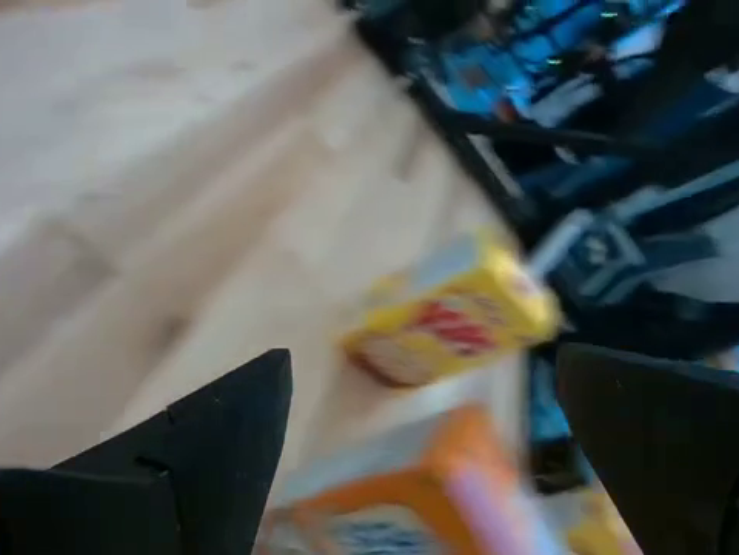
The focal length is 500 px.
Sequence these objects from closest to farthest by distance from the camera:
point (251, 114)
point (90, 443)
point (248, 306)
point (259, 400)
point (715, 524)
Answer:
point (715, 524), point (259, 400), point (90, 443), point (248, 306), point (251, 114)

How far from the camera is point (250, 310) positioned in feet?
0.93

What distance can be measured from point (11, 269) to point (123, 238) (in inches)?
2.02

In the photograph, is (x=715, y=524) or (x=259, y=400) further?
(x=259, y=400)

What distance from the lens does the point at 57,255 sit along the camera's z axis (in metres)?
0.21

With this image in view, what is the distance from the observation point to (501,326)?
307 millimetres

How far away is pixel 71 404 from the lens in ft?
0.65

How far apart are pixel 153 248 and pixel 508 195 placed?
583mm

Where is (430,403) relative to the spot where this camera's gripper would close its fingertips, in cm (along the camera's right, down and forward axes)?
(3.5, 7.6, 27.0)

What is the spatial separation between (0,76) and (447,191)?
1.480 ft

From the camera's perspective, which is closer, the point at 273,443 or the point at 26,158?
the point at 273,443

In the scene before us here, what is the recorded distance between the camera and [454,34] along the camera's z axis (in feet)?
2.06

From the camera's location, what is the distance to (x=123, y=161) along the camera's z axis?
25.8 centimetres

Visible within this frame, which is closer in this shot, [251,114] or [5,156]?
[5,156]

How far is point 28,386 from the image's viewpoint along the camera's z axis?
0.19 meters

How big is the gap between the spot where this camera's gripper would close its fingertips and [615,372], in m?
0.04

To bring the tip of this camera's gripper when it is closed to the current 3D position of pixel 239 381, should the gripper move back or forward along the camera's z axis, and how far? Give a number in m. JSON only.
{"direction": "back", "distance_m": 0.023}

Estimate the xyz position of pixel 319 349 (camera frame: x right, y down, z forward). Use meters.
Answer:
(-0.032, 0.045, 0.315)

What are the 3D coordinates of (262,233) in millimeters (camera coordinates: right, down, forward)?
(-68, -28, 318)

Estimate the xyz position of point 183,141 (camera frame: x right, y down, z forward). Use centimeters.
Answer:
(-11.0, -8.1, 29.7)

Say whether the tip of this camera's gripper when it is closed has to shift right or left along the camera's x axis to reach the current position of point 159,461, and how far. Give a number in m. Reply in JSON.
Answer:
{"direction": "left", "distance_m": 0.037}

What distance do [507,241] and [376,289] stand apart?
0.41 m

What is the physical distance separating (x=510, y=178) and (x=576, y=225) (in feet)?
0.39

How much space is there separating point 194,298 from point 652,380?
227 mm

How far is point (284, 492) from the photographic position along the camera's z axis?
0.773 ft

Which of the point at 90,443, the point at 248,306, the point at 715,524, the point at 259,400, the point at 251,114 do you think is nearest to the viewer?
the point at 715,524

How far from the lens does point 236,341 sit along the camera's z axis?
26.8 centimetres
